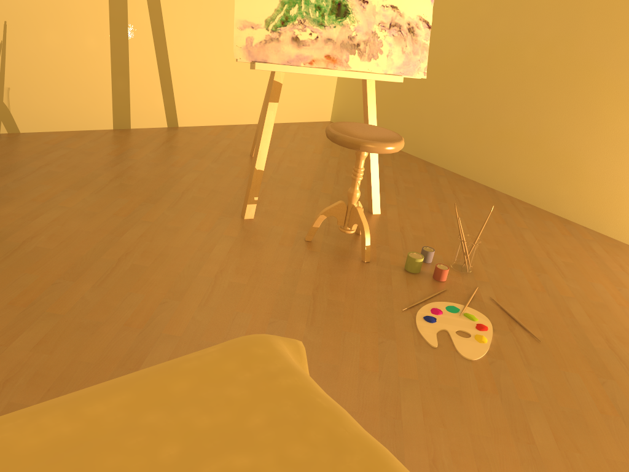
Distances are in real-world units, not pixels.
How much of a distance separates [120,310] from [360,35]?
1.71 m

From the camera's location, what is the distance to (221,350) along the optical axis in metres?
1.05

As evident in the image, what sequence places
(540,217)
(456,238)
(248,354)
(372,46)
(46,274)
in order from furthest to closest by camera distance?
(540,217)
(456,238)
(372,46)
(46,274)
(248,354)

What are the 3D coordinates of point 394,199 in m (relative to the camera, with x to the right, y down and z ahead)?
(0.48, -0.22, 3.29)

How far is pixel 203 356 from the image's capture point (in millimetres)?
1033

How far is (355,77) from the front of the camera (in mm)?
2669

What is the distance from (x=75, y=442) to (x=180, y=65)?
344 centimetres

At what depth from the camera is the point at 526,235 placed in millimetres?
3085

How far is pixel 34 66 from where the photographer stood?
3265 mm

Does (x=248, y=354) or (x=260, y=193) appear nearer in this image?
(x=248, y=354)

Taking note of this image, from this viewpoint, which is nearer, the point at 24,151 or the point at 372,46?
the point at 372,46

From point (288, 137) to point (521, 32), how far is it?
178cm

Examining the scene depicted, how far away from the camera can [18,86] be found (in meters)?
3.26

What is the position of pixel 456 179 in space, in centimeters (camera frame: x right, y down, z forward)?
(101, -40, 387)

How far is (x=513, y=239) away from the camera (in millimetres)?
2986

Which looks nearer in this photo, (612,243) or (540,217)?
(612,243)

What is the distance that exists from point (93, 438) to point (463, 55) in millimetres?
3661

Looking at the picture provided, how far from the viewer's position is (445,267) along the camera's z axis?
2.41 meters

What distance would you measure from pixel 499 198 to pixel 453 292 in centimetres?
152

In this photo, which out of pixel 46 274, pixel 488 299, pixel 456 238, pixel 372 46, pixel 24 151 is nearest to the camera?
pixel 46 274

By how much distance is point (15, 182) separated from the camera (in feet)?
8.79

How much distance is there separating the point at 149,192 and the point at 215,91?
1553 millimetres

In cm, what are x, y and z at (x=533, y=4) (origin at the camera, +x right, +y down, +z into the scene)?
(136, -144, 339)
